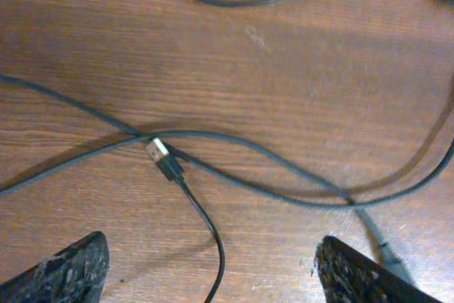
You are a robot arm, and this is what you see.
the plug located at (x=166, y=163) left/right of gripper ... left
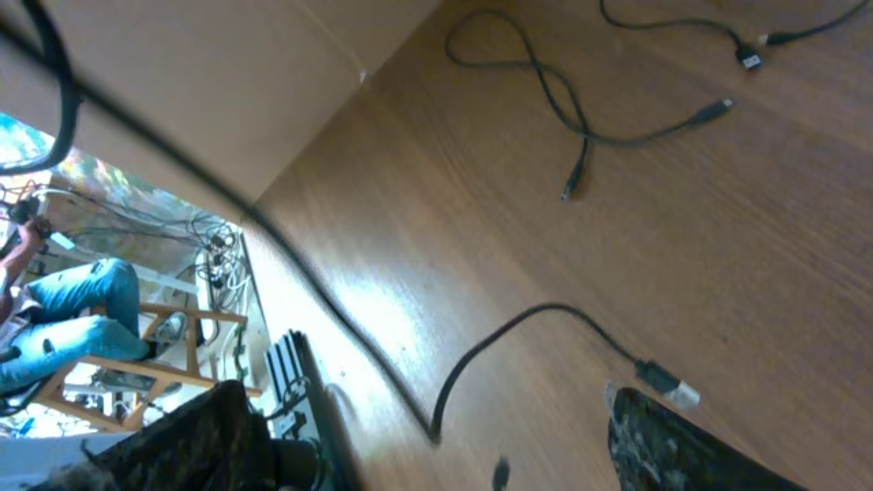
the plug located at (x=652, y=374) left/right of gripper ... right
